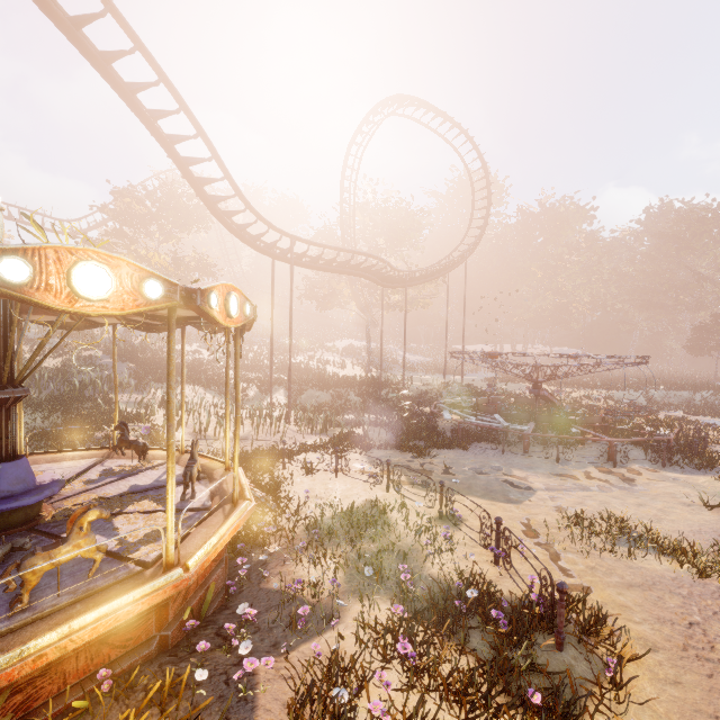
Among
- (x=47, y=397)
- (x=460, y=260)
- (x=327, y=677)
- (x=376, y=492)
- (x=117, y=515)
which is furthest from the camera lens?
(x=460, y=260)

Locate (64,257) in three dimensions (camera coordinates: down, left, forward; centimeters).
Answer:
(-97, 279, 340)

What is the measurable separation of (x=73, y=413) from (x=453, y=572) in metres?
17.8

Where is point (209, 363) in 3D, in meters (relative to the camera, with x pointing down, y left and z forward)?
(0.36, 13.86, 33.22)

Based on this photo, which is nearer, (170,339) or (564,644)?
(170,339)

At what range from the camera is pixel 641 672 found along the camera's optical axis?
4.80m

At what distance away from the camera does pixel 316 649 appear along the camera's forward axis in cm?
487

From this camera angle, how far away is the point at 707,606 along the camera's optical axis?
6.17 m

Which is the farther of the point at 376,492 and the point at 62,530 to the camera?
the point at 376,492

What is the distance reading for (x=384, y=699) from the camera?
439 centimetres

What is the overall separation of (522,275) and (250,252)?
57.0 metres

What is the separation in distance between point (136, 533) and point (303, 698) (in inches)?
133

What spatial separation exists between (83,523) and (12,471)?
2775mm

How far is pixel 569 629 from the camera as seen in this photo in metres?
5.53

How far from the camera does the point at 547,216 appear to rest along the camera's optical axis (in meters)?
76.8

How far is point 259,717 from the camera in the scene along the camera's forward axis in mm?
4035

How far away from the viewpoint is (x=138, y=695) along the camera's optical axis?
4.09 metres

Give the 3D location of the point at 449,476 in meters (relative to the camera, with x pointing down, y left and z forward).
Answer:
(3.96, -3.04, 12.23)

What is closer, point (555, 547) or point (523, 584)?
point (523, 584)

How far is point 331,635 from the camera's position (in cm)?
567

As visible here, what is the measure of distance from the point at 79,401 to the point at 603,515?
72.0 feet

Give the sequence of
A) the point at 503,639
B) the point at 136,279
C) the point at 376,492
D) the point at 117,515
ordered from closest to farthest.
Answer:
the point at 136,279 < the point at 503,639 < the point at 117,515 < the point at 376,492

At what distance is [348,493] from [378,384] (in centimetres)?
1956
